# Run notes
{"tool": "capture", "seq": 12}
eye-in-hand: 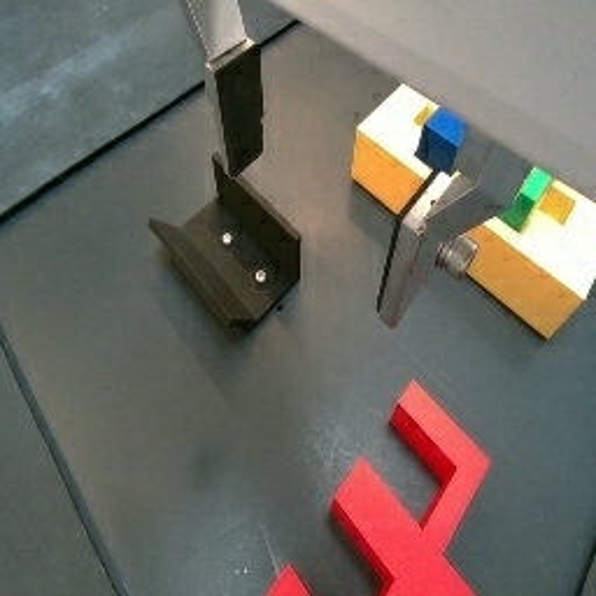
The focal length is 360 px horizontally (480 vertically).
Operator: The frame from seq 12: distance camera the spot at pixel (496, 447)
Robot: The camera is 11.4 inches from the spot at pixel (496, 447).
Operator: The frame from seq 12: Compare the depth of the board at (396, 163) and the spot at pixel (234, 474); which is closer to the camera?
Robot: the spot at pixel (234, 474)
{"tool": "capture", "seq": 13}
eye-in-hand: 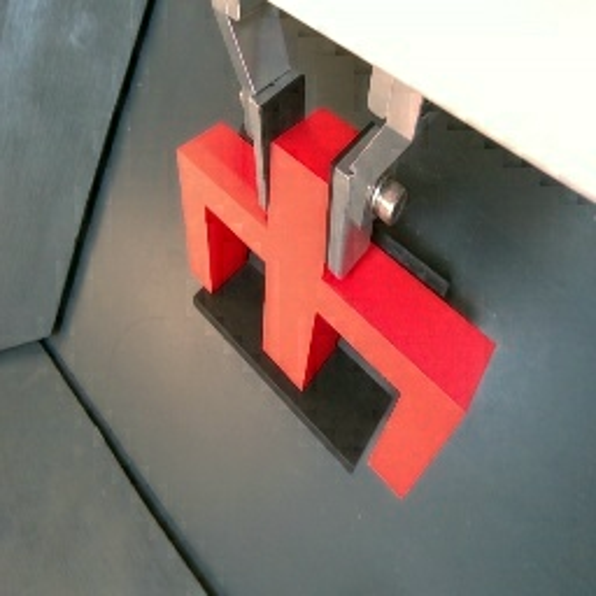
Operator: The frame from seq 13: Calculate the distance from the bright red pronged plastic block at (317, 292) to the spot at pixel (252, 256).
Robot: My estimate is 3.7 inches.
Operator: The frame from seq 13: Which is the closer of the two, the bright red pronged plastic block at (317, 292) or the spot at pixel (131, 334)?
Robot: The bright red pronged plastic block at (317, 292) is closest.
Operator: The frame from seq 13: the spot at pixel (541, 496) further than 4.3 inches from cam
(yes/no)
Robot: yes
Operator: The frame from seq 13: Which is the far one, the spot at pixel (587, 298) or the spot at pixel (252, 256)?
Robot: That would be the spot at pixel (252, 256).
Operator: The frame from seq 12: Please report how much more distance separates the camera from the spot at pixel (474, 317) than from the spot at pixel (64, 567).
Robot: Depth difference is 4.1 inches.
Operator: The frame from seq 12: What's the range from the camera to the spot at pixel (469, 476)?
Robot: The spot at pixel (469, 476) sits about 9.9 inches away.
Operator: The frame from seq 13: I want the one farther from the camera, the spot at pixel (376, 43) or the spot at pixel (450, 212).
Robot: The spot at pixel (450, 212) is the farther one.
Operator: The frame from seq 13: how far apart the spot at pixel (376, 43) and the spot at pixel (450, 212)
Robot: 5.3 inches
